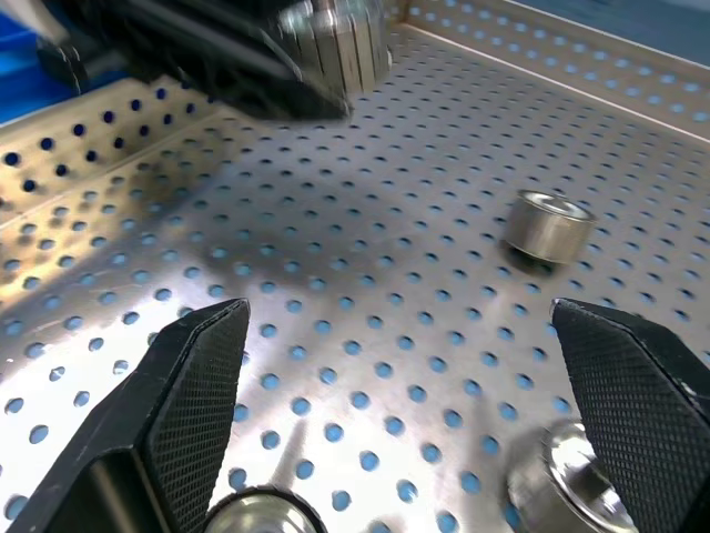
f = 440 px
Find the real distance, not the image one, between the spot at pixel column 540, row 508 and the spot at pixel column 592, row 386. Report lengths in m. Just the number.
0.063
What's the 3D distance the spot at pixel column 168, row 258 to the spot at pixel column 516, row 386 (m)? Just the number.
0.158
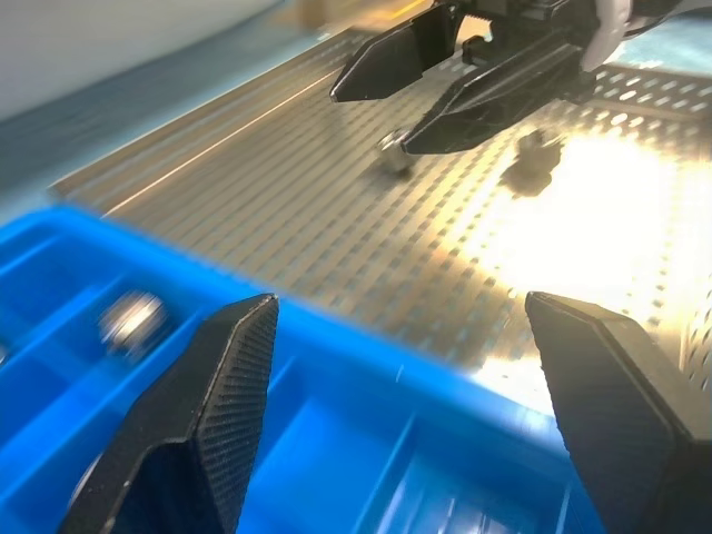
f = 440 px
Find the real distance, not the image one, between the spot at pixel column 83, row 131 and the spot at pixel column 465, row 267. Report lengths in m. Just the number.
0.433
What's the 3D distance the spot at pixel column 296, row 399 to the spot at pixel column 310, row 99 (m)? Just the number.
0.397
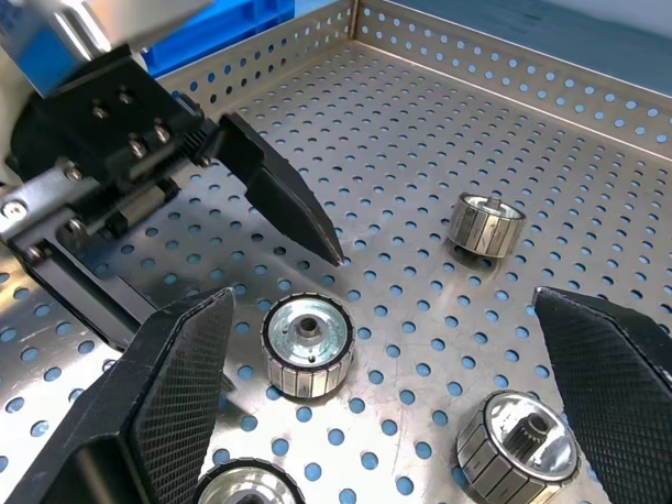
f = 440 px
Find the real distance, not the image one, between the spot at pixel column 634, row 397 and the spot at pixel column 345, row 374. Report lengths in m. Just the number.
0.122
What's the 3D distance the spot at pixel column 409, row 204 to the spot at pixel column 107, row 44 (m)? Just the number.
0.200
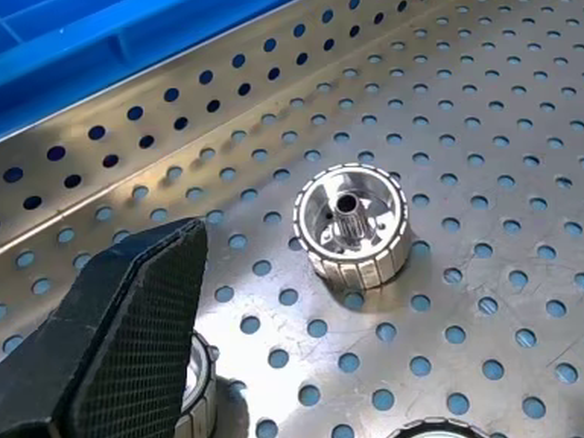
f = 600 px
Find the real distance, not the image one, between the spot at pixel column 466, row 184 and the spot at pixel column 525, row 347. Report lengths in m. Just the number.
0.068
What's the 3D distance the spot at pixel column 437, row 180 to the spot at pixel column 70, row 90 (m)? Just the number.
0.142
